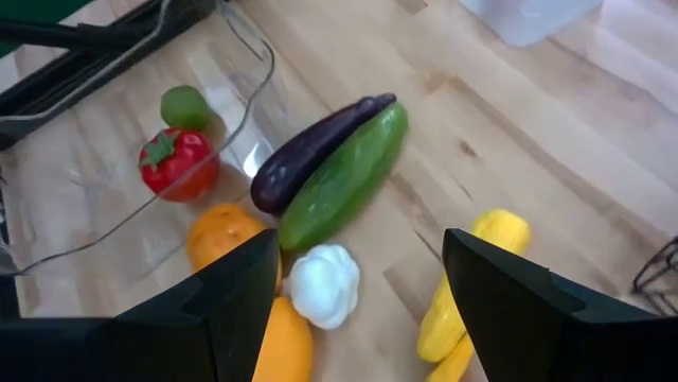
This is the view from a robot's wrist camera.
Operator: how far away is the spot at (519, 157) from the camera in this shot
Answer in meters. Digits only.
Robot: 0.295
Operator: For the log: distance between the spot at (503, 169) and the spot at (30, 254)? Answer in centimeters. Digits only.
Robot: 48.8
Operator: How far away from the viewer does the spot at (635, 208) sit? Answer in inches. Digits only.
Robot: 10.2
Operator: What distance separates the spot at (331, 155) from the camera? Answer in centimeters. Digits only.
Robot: 30.2
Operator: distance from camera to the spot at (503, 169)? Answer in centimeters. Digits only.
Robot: 29.4
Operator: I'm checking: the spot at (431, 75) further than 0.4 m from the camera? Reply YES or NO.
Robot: NO.
